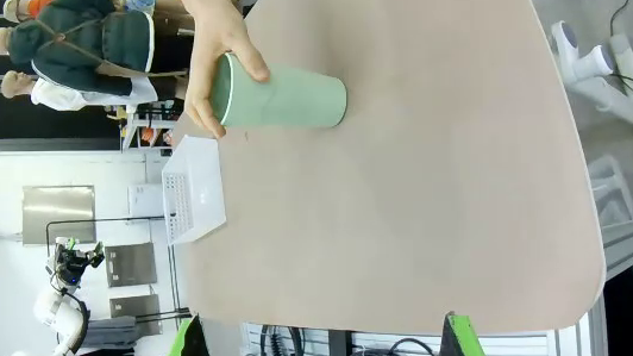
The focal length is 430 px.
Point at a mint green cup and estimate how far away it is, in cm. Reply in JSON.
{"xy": [287, 97], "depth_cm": 47.9}
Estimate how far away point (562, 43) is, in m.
0.400
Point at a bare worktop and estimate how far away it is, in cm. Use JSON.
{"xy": [437, 160], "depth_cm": 42.1}
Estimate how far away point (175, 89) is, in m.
2.596
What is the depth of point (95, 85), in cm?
202.1
